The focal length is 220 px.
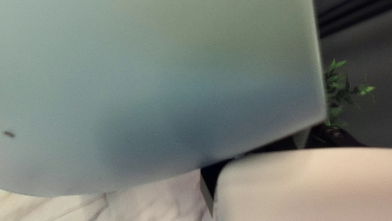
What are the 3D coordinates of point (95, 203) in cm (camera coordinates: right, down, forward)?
(-11.5, 10.9, 25.3)

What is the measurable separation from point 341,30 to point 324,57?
6.6cm

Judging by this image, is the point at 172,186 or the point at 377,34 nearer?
the point at 172,186

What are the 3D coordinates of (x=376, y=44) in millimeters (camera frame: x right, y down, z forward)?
(379, -136, 445)

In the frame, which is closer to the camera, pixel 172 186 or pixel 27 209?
pixel 27 209

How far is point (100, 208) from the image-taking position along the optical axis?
10.08 inches

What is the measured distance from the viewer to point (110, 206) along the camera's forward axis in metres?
0.263

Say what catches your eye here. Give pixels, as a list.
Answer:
- smooth grey-green watering can (142, 74)

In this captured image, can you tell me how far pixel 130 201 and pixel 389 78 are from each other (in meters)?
0.534

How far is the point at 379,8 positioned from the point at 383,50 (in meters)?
0.080

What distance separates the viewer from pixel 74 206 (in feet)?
0.794

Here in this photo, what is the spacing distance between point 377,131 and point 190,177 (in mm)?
430

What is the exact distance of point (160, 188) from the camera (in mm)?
301

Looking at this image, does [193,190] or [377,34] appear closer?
[193,190]

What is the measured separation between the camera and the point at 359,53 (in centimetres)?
47.1

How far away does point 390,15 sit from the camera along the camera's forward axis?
0.421 m

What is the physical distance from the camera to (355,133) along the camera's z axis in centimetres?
50.0

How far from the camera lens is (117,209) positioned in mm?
266
